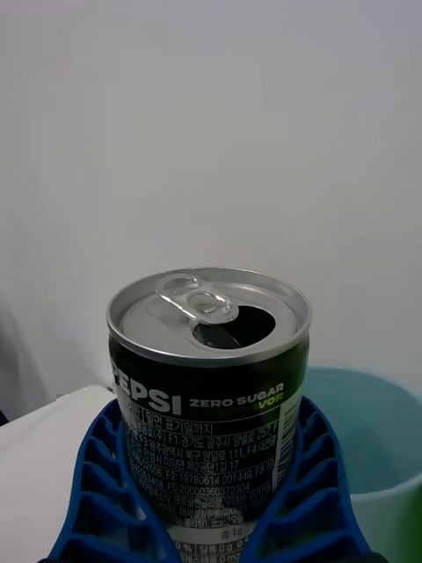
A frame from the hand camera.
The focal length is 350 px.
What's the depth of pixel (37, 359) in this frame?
112.5 centimetres

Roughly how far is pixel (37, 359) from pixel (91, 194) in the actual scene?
72.8 centimetres

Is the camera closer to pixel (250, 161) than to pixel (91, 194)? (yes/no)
yes

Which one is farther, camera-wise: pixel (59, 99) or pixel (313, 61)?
pixel (59, 99)

